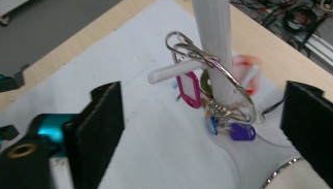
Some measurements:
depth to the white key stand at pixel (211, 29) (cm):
11.9
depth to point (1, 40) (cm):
164.3
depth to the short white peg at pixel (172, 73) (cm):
13.3
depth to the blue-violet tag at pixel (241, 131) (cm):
29.3
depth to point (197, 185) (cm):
30.1
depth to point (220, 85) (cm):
18.4
